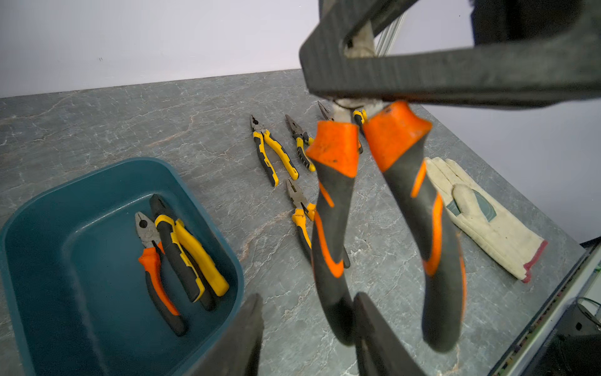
### Robot, how far forward along the approach axis is the dark teal plastic storage box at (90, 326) from your fingertips (millimetres)?
77 mm

### Where is the dark teal plastic storage box vertically relative to where my hand is pointing, in the wrist camera image (millimetres)?
143 mm down

### lateral delta fingertips to the dark teal plastic storage box
I need it in millimetres.
230 mm to the left

### For the fingers to point straight at the orange-and-black long-nosed pliers at (397, 131), how much horizontal and vertical travel is needed (millimetres)?
29 mm to the right / 73 mm up

